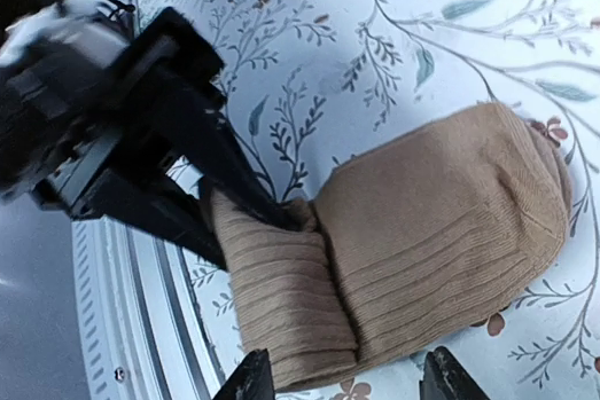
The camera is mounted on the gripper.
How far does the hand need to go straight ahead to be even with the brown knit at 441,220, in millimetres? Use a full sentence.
The gripper's remaining advance to be level with the brown knit at 441,220 is 54 mm.
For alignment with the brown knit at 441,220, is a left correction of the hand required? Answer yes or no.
no
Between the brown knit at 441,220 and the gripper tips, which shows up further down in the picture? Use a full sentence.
The gripper tips are further down in the picture.
